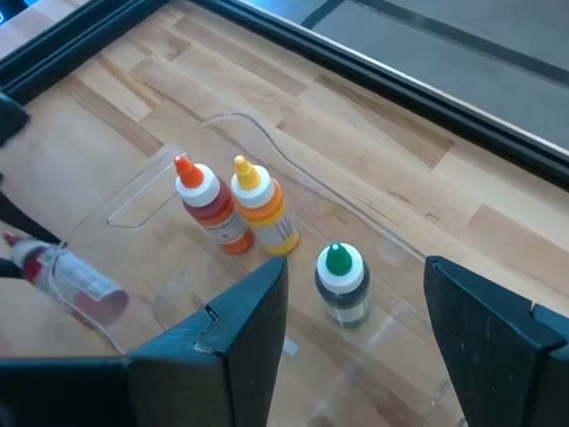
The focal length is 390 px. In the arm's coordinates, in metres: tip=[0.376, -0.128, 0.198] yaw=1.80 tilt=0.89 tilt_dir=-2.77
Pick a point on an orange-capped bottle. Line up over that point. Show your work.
Orange-capped bottle: pixel (204, 191)
Where the gripper would land: (389, 374)
Gap right in the image ≈ -0.115 m
Gap up in the image ≈ 0.105 m
Image right, in the arm's axes = (cos(yaw), sin(yaw)) = (cos(1.80), sin(1.80)) = (-0.227, 0.974)
Image up, in the arm's axes = (-sin(yaw), cos(yaw)) = (-0.974, -0.227)
Move = gap right × image right + gap up × image up = -0.115 × (-0.227, 0.974) + 0.105 × (-0.974, -0.227) = (-0.076, -0.136) m
Target = tip + move = (0.376, -0.128) + (-0.076, -0.136) = (0.300, -0.264) m
Length of the move = √((-0.076)² + (-0.136)²) = 0.156 m
Already lined up (within 0.02 m)? 0.156 ≥ 0.02, so no
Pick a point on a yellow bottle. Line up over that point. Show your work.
Yellow bottle: pixel (256, 190)
Where the gripper would land: (389, 374)
Gap right in the image ≈ -0.077 m
Gap up in the image ≈ 0.102 m
Image right, in the arm's axes = (cos(yaw), sin(yaw)) = (cos(1.80), sin(1.80)) = (-0.227, 0.974)
Image up, in the arm's axes = (-sin(yaw), cos(yaw)) = (-0.974, -0.227)
Move = gap right × image right + gap up × image up = -0.077 × (-0.227, 0.974) + 0.102 × (-0.974, -0.227) = (-0.082, -0.098) m
Target = tip + move = (0.376, -0.128) + (-0.082, -0.098) = (0.294, -0.226) m
Length of the move = √((-0.082)² + (-0.098)²) = 0.128 m
Already lined up (within 0.02 m)? 0.128 ≥ 0.02, so no
